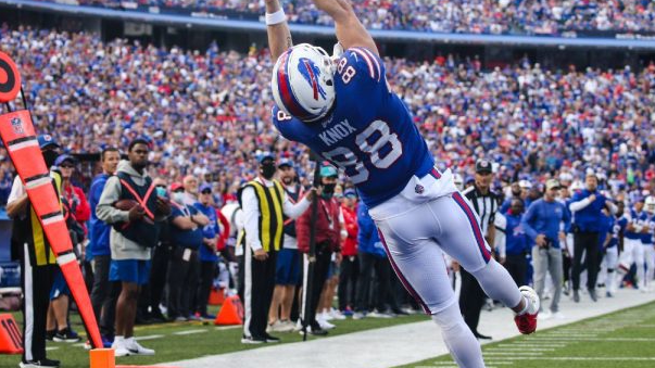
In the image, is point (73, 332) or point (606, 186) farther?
point (606, 186)

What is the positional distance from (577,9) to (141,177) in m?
49.0

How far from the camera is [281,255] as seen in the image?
15.3 m

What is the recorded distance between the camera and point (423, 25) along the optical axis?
55.4 m

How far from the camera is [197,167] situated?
34.7 meters

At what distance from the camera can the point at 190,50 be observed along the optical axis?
52.9 meters

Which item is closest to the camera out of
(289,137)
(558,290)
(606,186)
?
(289,137)

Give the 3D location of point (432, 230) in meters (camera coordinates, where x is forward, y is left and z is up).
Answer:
(6.17, -0.54, -0.24)

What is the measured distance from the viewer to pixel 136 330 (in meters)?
15.3

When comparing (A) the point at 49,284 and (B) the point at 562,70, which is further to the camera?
(B) the point at 562,70

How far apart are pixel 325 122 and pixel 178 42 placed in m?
47.6

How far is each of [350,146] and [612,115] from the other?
142ft

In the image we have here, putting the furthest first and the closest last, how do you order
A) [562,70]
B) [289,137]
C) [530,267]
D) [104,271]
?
[562,70], [530,267], [104,271], [289,137]

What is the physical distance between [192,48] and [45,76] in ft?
52.7

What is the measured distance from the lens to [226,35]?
2136 inches

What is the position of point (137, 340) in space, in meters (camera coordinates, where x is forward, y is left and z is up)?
(13.50, 2.14, -1.76)

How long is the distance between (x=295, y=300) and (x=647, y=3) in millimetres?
46804

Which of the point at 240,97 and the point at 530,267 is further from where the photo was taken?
the point at 240,97

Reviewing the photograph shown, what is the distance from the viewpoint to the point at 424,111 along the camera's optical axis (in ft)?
153

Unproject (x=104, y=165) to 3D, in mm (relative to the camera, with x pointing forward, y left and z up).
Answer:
(12701, 2365, 196)

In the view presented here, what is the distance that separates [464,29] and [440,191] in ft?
165

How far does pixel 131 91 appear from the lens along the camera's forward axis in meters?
40.5

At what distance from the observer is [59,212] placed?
18.2ft
